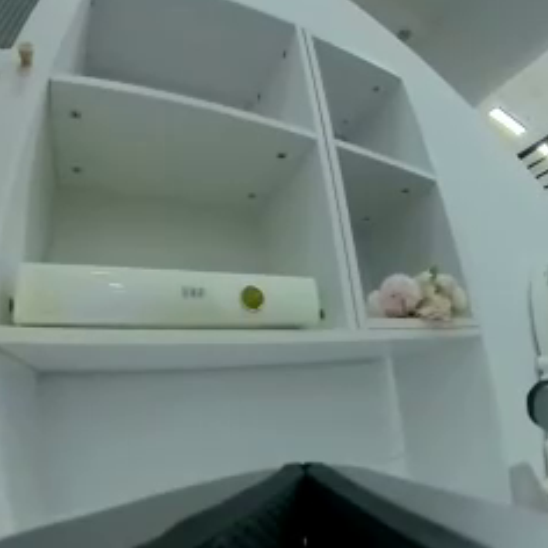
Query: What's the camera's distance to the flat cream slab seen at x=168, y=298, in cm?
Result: 33 cm
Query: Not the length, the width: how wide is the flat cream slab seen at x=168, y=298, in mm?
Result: 58 mm
